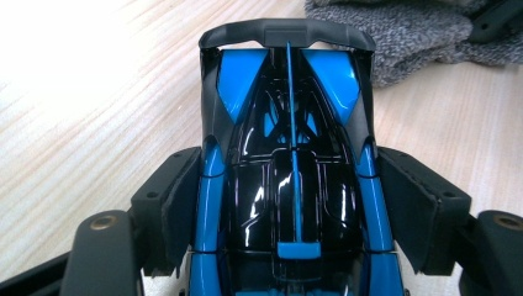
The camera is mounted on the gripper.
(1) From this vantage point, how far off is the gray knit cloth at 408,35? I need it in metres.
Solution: 0.126 m, roughly.
